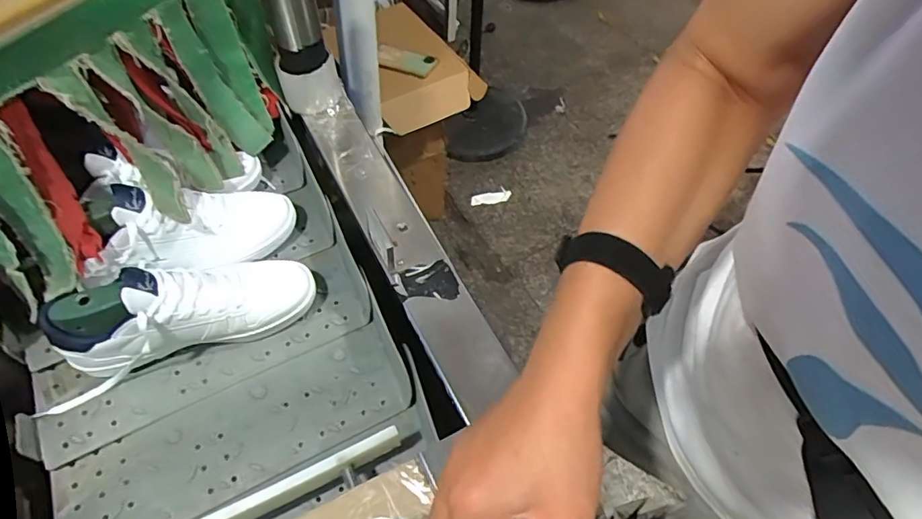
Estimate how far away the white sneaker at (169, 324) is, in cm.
61.0
